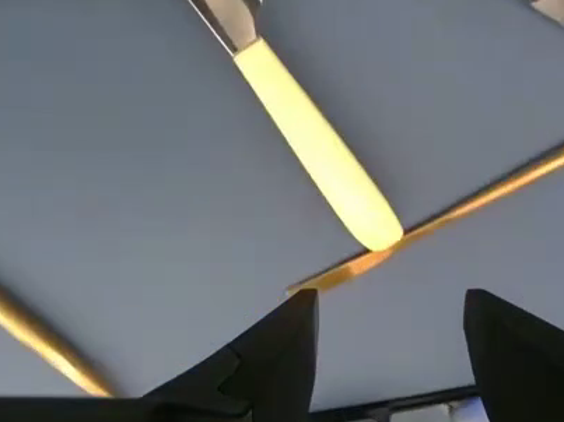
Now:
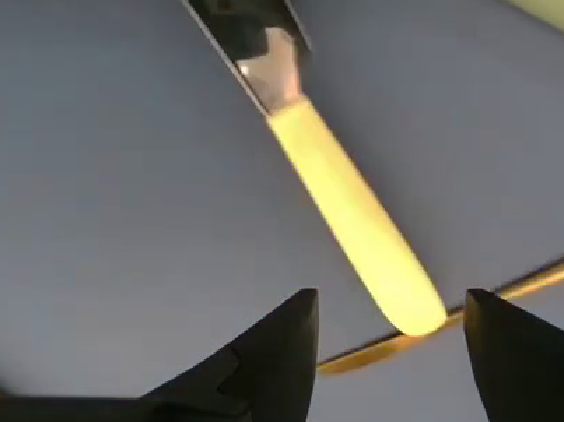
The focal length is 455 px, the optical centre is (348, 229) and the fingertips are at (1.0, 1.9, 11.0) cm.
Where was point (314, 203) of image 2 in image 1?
[279, 132]
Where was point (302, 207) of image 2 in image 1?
[269, 135]
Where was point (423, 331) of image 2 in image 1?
[387, 246]
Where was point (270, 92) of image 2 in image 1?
[233, 34]
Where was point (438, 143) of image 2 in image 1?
[378, 75]
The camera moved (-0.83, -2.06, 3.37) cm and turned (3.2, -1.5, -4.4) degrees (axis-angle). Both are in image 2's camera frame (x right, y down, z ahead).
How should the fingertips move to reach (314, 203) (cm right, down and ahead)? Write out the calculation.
Same point in image 1: (279, 132)
Lens distortion: small
Without the rotation = (279, 132) rotated by (-3.2, 1.5, 4.4) degrees = (298, 154)
Disparity in y = 154 - 203 = -49 px
Pixels from centre = 154 - 229 = -75 px
Depth = (focal length · move down - pixels from centre · move ahead) / disparity = (455 · (-2.06) - (-75) · 3.37) / (-49) = (-937.3 - (-252.75)) / (-49) = -684.55 / (-49) = 14.0 cm
Right of the camera = (x - centre x) · depth / focal length = (314 - 348) · 14.0 / 455 = -1.0 cm
Down from the camera = (y - centre y) · depth / focal length = (203 - 229) · 14.0 / 455 = -0.8 cm
From the fingertips = (right, down, depth) - fingertips = (-1.0, -0.8, 14.0) - (1.0, 1.9, 11.0) = (-2.0, -2.7, 3.0) cm
Between the fingers? no
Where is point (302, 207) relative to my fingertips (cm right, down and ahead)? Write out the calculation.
Same point in image 1: (269, 135)
Lens distortion: small
Without the rotation = (269, 135) rotated by (-3.2, 1.5, 4.4) degrees = (288, 156)
Disparity in y = 156 - 207 = -51 px
Pixels from centre = 156 - 229 = -73 px
Depth = (focal length · move down - pixels from centre · move ahead) / disparity = (455 · (-2.06) - (-73) · 3.37) / (-51) = (-937.3 - (-246.01)) / (-51) = -691.29 / (-51) = 13.6 cm
Right of the camera = (x - centre x) · depth / focal length = (302 - 348) · 13.6 / 455 = -1.4 cm
Down from the camera = (y - centre y) · depth / focal length = (207 - 229) · 13.6 / 455 = -0.7 cm
From the fingertips = (right, down, depth) - fingertips = (-1.4, -0.7, 13.6) - (1.0, 1.9, 11.0) = (-2.4, -2.6, 2.6) cm
Between the fingers? no
